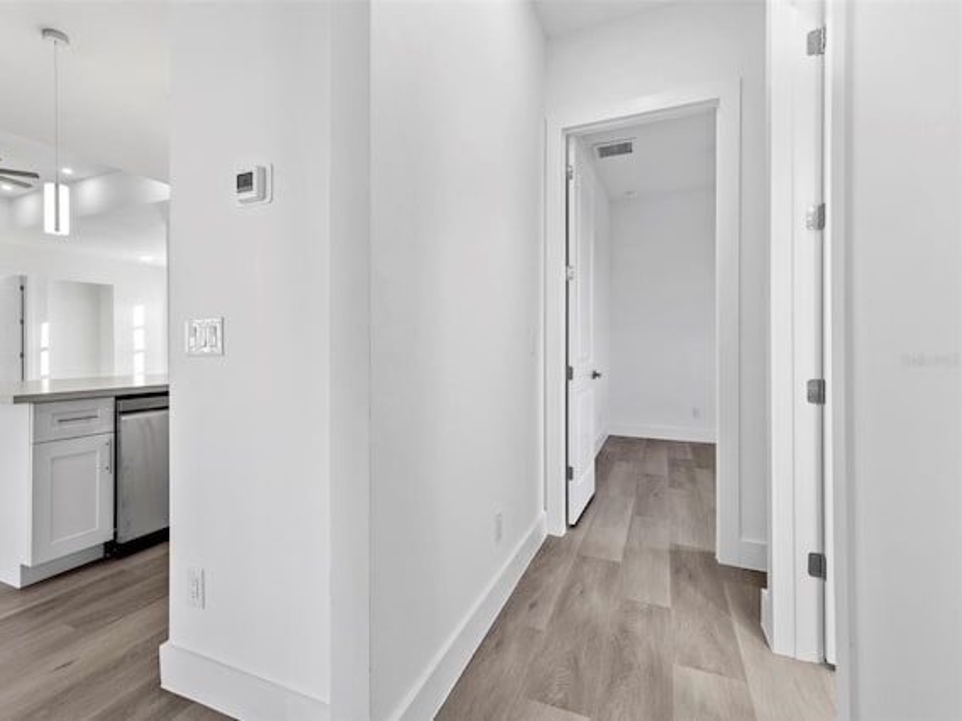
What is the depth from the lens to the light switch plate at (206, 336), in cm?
155.1
